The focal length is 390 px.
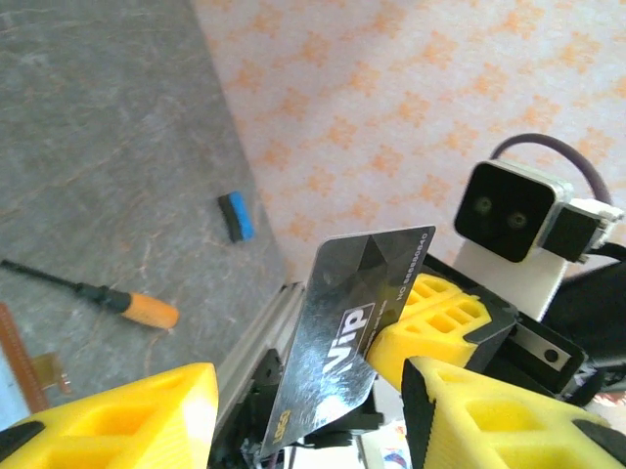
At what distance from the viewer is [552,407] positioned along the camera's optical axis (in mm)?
64

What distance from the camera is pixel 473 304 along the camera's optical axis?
0.172m

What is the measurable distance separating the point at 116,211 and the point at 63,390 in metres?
0.157

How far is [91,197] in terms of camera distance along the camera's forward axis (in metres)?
0.322

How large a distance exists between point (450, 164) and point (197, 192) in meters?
0.418

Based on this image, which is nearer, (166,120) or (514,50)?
(166,120)

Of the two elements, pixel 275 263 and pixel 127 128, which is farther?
pixel 275 263

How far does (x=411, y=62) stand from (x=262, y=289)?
0.432m

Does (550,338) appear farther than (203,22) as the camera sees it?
No

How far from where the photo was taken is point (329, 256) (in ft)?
0.332

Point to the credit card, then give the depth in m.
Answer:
[352,323], 0.126 m

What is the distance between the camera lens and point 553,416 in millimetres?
62

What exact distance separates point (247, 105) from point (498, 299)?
1.979ft

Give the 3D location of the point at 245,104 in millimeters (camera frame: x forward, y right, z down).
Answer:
(688, -113, -236)

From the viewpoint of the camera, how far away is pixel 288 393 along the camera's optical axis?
0.121m

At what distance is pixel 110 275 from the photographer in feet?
1.052

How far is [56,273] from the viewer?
0.901 ft

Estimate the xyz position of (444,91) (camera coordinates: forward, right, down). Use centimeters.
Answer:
(61.6, 21.9, -23.2)
